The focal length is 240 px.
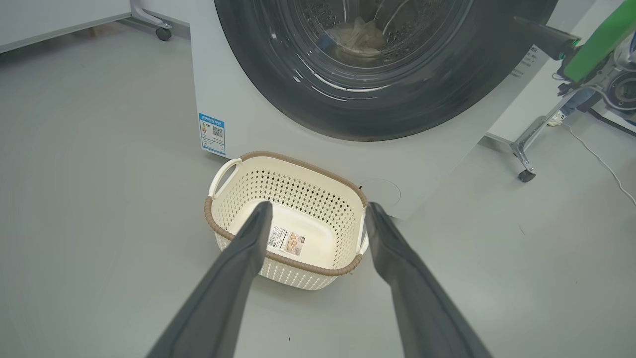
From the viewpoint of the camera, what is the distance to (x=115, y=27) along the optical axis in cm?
112.8

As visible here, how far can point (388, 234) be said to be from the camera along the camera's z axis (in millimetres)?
85

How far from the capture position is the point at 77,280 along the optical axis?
40.4cm

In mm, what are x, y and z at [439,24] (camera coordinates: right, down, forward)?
(195, -241, 377)

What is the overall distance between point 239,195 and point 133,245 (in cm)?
22.2

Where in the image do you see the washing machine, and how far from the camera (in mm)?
(238, 99), 523 mm

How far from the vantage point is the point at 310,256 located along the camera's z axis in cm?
54.1

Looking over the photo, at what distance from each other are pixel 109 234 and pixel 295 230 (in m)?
0.379

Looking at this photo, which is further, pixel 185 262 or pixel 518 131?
pixel 518 131

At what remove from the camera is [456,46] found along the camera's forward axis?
36.4cm

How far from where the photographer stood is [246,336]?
1.358 feet

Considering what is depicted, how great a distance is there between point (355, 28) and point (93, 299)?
2.343 ft

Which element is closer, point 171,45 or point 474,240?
point 474,240

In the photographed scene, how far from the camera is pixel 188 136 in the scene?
718mm

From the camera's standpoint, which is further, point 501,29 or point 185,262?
point 185,262

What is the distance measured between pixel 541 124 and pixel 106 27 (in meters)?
2.080

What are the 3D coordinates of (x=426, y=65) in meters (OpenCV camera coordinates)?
(0.183, -0.183, 0.403)

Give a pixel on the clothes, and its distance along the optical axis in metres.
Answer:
[359, 38], 0.514 metres

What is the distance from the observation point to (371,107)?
0.445 m

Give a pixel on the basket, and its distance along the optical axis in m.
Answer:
[298,194], 0.594 m
